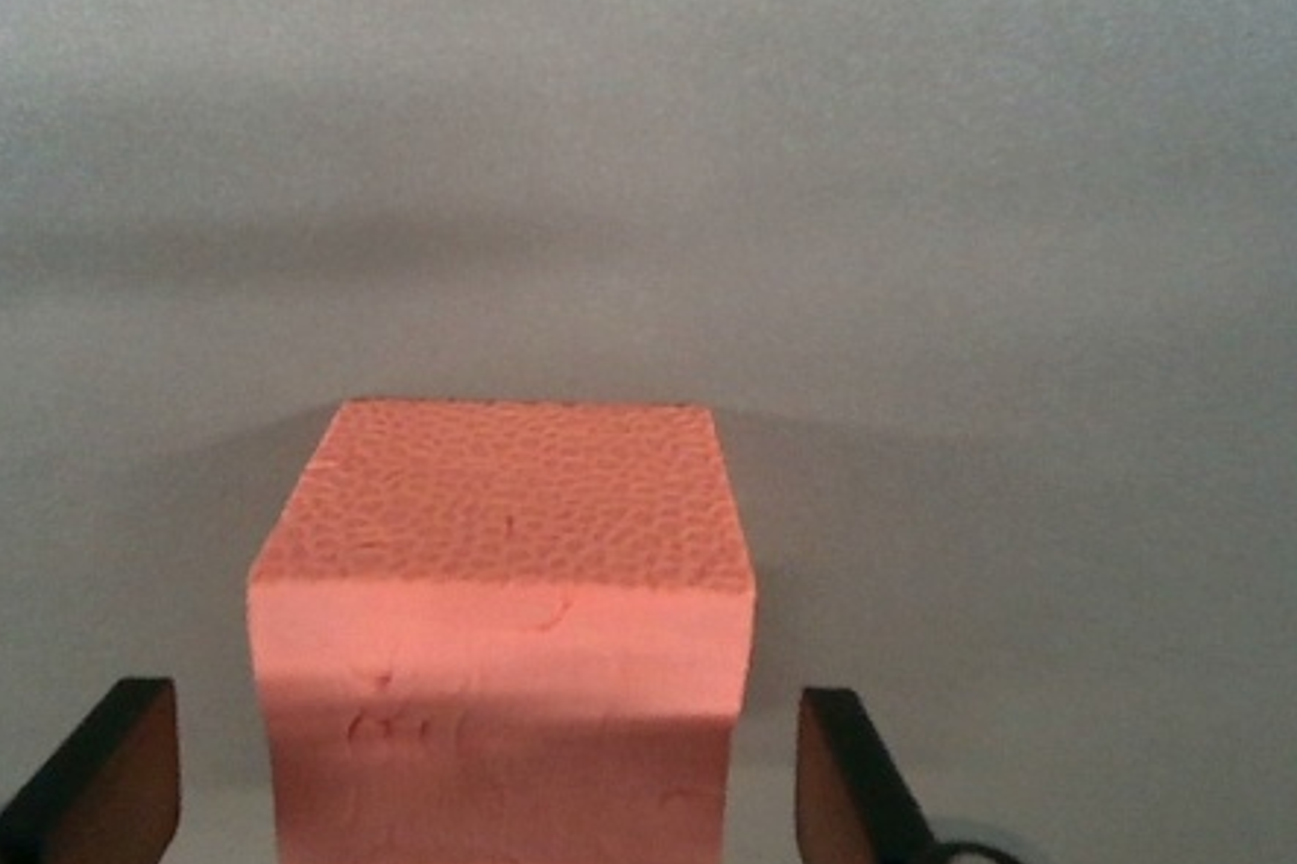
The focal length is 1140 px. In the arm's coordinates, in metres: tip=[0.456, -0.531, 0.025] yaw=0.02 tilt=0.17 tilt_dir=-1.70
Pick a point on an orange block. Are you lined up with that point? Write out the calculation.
Orange block: at (493, 698)
Going straight down, the gripper lands at: (488, 758)
Error right in the picture ~ 0.005 m
Error up in the picture ~ 0.026 m
Picture right, in the arm's axes = (cos(yaw), sin(yaw)) = (cos(0.02), sin(0.02)) = (1.000, 0.020)
Picture up, in the arm's axes = (-sin(yaw), cos(yaw)) = (-0.020, 1.000)
Move = error right * picture right + error up * picture up = 0.005 * (1.000, 0.020) + 0.026 * (-0.020, 1.000) = (0.004, 0.026) m
Target = tip + move = (0.456, -0.531) + (0.004, 0.026) = (0.460, -0.505) m
Length of the move = sqrt(0.004**2 + 0.026**2) = 0.026 m
Lined up (within 0.02 m)? 0.026 >= 0.02, so no
